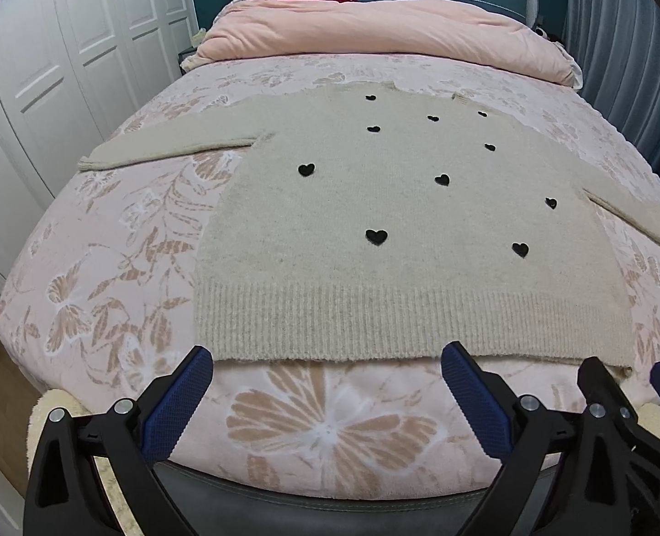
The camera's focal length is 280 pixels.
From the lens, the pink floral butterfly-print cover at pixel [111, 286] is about 0.233 meters away.
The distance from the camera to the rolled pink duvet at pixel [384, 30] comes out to 0.672 meters.
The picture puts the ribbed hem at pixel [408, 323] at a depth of 0.202 meters.
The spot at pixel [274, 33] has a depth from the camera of 0.676 meters.
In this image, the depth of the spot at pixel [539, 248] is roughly 0.239 meters.
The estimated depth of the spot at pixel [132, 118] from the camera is 0.511 meters.
